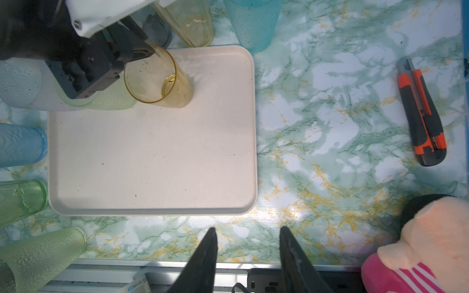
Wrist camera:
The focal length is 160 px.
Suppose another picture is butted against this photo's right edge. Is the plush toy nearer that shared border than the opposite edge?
Yes.
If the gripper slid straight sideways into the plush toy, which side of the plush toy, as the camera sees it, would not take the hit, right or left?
Right.
